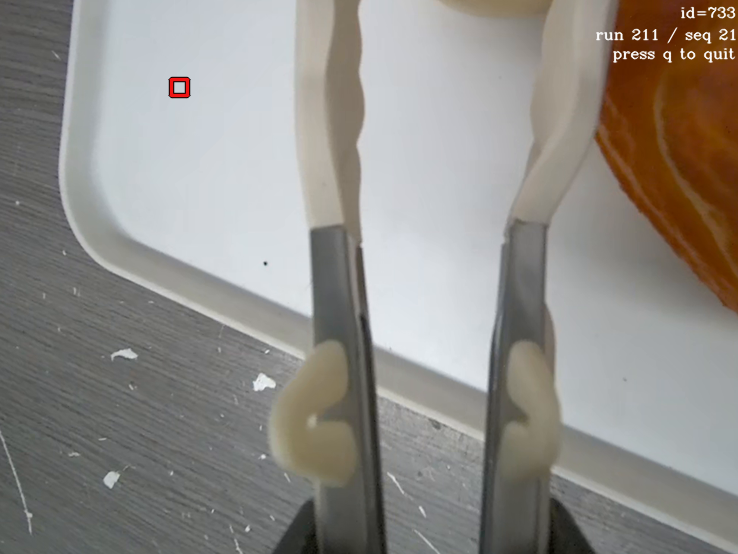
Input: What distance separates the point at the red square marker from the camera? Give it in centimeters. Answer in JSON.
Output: {"value_cm": 20.4}
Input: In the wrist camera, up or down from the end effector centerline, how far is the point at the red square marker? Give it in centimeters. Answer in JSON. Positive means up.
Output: {"up_cm": 4.4}
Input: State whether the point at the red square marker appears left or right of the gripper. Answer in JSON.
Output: {"value": "left"}
